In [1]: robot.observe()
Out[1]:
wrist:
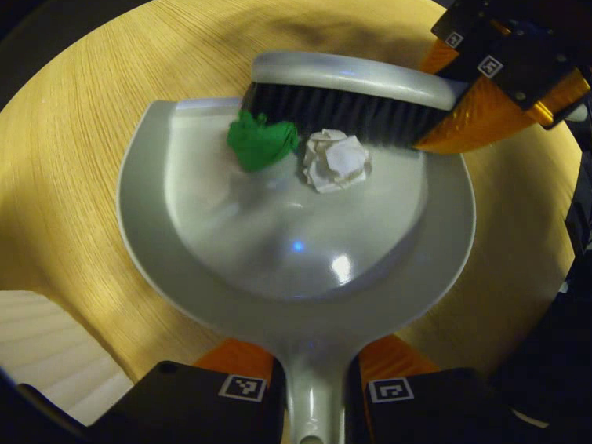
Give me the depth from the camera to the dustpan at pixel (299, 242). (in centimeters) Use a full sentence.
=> Measured from the camera, the dustpan at pixel (299, 242) is 15.9cm away.
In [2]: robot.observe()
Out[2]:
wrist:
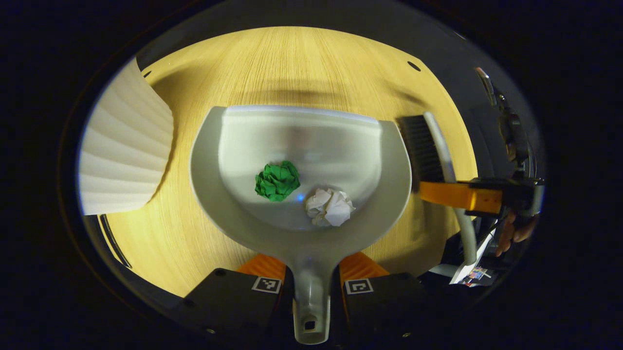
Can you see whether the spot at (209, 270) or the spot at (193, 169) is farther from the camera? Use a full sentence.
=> From the camera's viewpoint, the farther of the spot at (209, 270) and the spot at (193, 169) is the spot at (209, 270).
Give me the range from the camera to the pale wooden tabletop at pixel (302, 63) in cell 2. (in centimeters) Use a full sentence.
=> Along the camera's viewing axis, the pale wooden tabletop at pixel (302, 63) in cell 2 is 21.6cm out.
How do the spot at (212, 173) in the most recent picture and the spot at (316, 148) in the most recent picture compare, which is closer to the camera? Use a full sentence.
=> The spot at (212, 173) in the most recent picture and the spot at (316, 148) in the most recent picture differ in depth, and the closer of them is the spot at (212, 173) in the most recent picture.
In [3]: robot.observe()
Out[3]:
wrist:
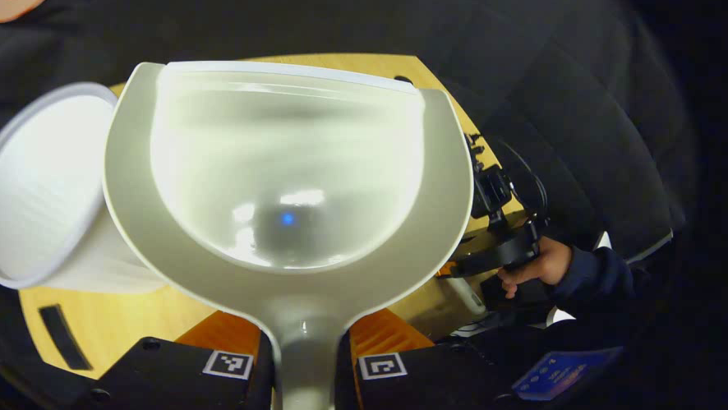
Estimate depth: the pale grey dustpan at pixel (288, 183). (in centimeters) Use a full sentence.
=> The pale grey dustpan at pixel (288, 183) appears at a camera distance of 15.2cm.
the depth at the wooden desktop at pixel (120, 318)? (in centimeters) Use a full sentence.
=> The distance between the lens and the wooden desktop at pixel (120, 318) is 23.6cm.
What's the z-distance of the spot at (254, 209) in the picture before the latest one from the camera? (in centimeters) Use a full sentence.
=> The distance from the camera to the spot at (254, 209) in the picture before the latest one comes out to 15.1cm.
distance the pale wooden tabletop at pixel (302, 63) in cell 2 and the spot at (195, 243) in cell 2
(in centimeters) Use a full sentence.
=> Measured in 3D, the distance from the pale wooden tabletop at pixel (302, 63) in cell 2 to the spot at (195, 243) in cell 2 is 38.6cm.
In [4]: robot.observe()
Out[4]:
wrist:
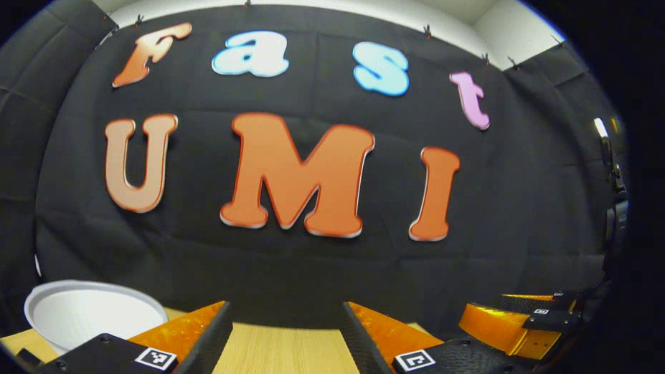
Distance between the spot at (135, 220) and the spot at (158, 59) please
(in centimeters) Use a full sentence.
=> The real-world distance between the spot at (135, 220) and the spot at (158, 59) is approximately 51.0cm.
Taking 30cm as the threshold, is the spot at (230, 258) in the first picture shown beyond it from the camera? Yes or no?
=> No.
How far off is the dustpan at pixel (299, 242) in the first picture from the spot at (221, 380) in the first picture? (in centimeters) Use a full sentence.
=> Measured in 3D, the distance from the spot at (221, 380) in the first picture to the dustpan at pixel (299, 242) in the first picture is 10.7cm.
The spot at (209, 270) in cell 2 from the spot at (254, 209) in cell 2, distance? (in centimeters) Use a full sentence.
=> The distance separating the spot at (209, 270) in cell 2 and the spot at (254, 209) in cell 2 is roughly 14.9cm.
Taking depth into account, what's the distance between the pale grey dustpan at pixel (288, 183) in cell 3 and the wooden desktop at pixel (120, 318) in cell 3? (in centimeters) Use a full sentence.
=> The estimated distance from the wooden desktop at pixel (120, 318) in cell 3 to the pale grey dustpan at pixel (288, 183) in cell 3 is 40.5cm.
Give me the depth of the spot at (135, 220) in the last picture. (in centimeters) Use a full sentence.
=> The camera is separated from the spot at (135, 220) in the last picture by 40.0cm.
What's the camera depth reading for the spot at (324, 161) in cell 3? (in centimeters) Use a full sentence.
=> The spot at (324, 161) in cell 3 sits 16.1cm from the camera.
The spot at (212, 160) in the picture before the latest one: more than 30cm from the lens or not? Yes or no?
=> No.
